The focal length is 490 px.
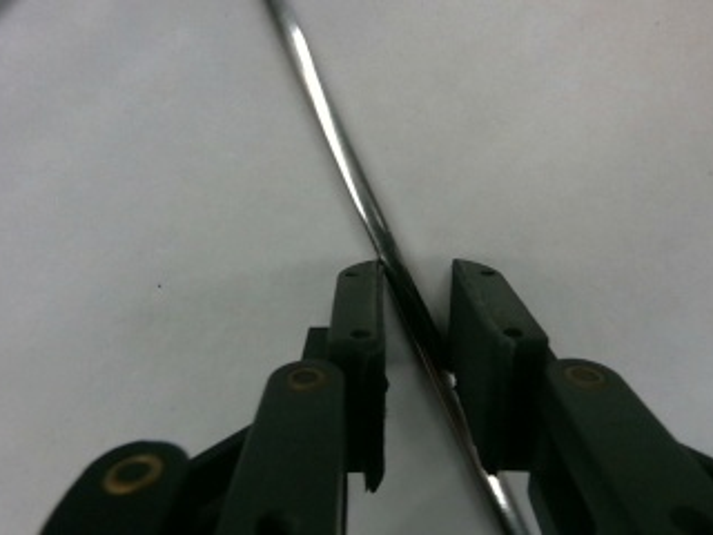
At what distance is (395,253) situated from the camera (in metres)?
0.108

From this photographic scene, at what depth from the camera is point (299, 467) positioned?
5.3cm

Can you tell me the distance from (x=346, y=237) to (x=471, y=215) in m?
0.028

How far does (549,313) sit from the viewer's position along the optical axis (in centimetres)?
10.8

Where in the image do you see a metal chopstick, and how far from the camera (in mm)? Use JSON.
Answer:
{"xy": [350, 177], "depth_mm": 107}

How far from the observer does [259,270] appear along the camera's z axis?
0.359ft

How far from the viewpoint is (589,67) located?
10.4 centimetres

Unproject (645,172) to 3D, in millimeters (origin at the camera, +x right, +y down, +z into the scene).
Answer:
(65, -21, 105)

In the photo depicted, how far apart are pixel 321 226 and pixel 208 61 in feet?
0.142

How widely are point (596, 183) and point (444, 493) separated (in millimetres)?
79

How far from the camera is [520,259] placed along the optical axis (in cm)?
10.8

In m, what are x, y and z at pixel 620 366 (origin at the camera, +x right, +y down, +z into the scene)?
(0.061, 0.023, 0.109)

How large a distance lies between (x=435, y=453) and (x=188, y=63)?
0.340 ft

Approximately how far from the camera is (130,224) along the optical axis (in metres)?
0.110

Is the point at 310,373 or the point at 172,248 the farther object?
the point at 172,248

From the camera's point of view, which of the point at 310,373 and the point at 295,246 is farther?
the point at 295,246

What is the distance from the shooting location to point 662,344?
0.354 ft

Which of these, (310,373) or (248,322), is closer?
(310,373)
